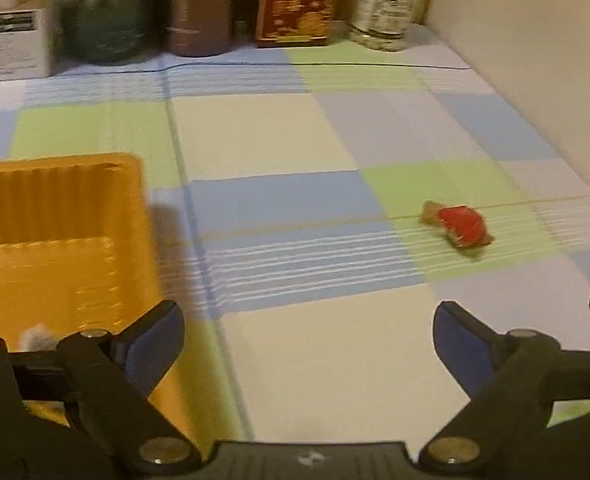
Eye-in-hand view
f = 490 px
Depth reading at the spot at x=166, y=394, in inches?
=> 9.4
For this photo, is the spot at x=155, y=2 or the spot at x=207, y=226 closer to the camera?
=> spot at x=207, y=226
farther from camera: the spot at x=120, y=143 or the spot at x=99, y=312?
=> spot at x=120, y=143
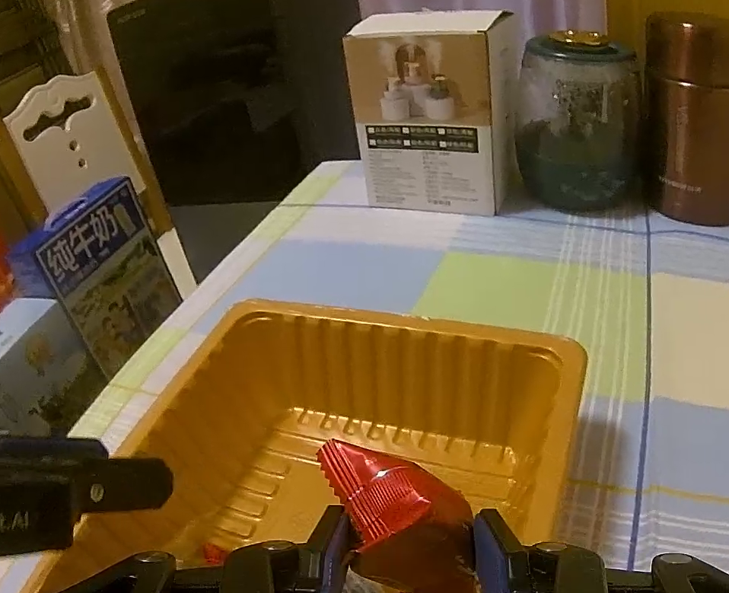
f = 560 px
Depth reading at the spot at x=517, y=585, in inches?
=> 3.4
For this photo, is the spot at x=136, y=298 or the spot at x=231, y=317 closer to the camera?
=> spot at x=231, y=317
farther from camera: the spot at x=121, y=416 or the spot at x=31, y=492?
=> spot at x=121, y=416
